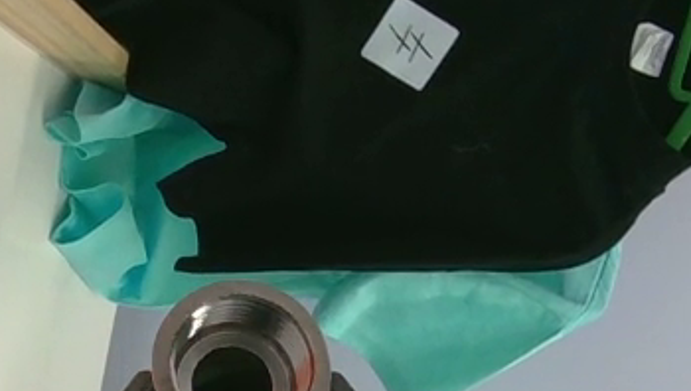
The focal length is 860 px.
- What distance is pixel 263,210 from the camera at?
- 607 mm
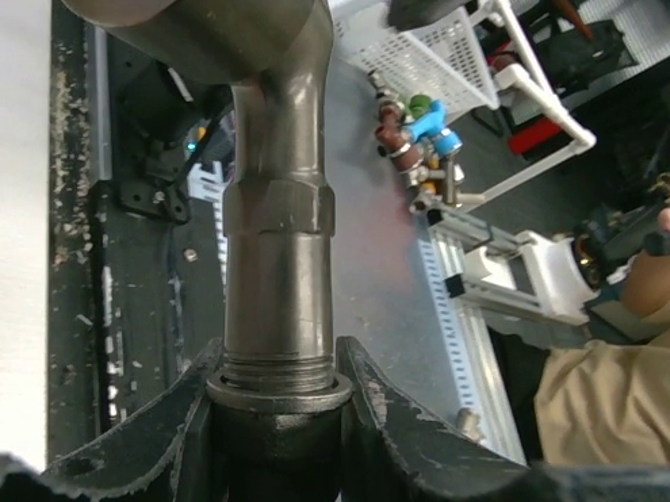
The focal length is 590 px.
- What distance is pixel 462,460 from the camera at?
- 73 mm
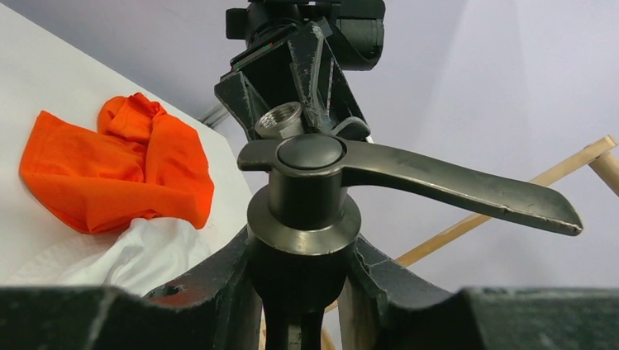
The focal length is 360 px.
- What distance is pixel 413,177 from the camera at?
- 79 mm
